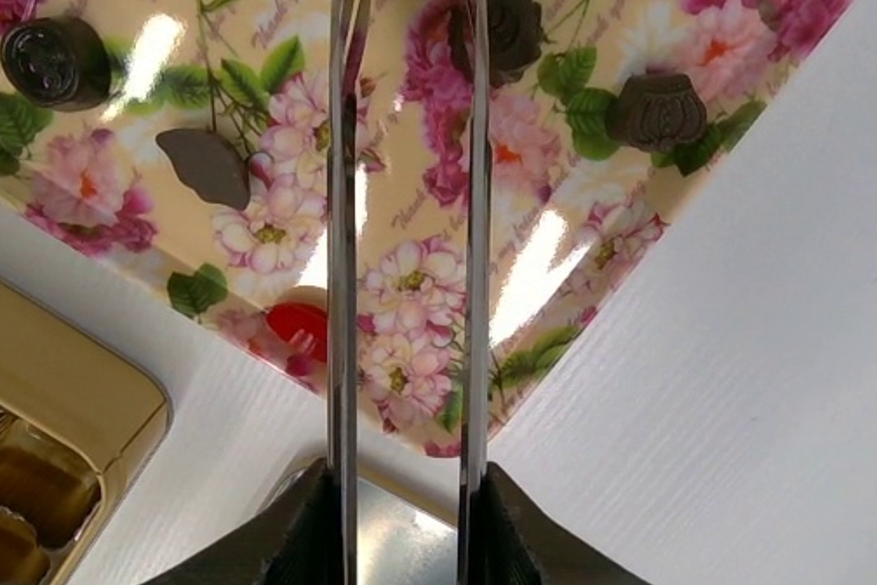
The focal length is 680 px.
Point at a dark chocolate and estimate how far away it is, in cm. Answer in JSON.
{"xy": [213, 171], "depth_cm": 21.2}
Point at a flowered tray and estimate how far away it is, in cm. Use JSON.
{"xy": [239, 37], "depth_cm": 20.7}
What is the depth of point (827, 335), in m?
0.245
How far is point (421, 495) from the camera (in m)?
0.277
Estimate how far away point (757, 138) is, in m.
0.218
